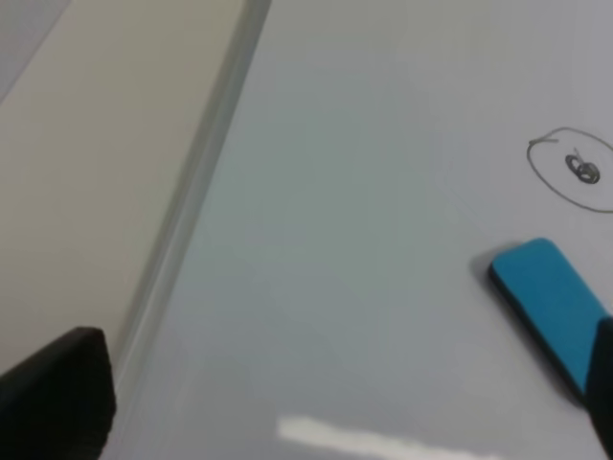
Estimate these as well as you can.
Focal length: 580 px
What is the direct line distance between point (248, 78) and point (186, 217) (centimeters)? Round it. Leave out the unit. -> 14
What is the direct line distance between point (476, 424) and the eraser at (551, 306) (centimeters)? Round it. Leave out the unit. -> 9
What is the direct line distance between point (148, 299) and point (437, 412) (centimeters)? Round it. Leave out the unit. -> 18
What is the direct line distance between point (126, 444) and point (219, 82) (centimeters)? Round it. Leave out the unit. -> 27
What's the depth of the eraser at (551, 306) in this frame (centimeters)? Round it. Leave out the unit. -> 36
